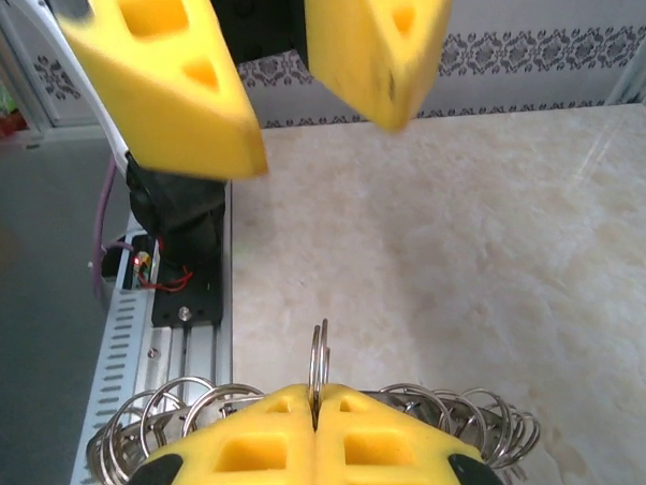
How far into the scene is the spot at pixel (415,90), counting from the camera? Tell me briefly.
Looking through the camera, the spot at pixel (415,90) is about 0.081 m away.
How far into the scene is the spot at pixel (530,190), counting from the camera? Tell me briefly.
Looking through the camera, the spot at pixel (530,190) is about 0.581 m away.
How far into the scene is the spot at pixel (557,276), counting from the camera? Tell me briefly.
Looking through the camera, the spot at pixel (557,276) is about 0.483 m away.
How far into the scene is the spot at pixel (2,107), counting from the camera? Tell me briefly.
Looking through the camera, the spot at pixel (2,107) is about 0.659 m away.
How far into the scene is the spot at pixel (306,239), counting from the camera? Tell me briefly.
Looking through the camera, the spot at pixel (306,239) is about 0.512 m away.
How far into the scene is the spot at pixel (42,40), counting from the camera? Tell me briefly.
Looking through the camera, the spot at pixel (42,40) is about 0.578 m away.
